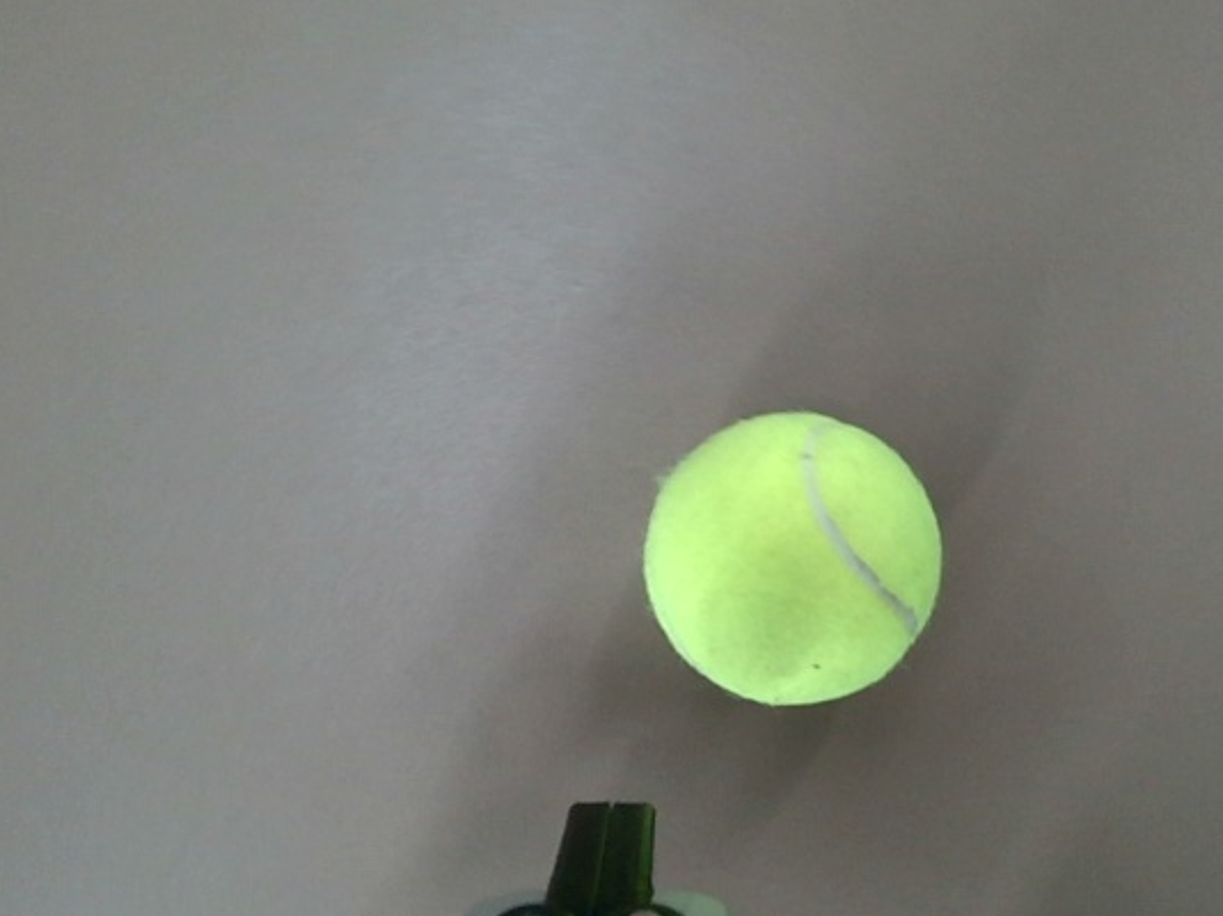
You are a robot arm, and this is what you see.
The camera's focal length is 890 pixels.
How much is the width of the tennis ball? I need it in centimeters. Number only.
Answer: 6.1
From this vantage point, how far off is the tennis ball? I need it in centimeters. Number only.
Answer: 17.2
